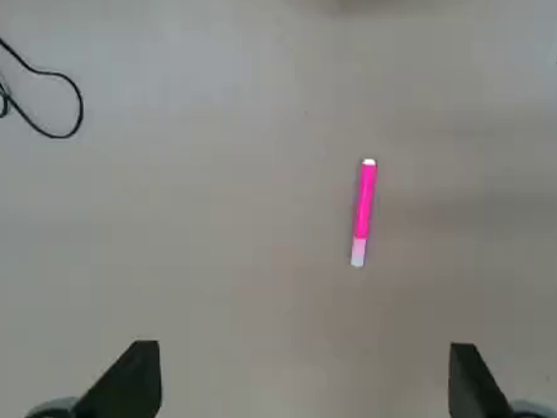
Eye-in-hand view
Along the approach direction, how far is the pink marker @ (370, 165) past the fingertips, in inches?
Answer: approx. 17.3 in
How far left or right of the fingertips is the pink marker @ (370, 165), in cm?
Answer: right by 4.4 cm
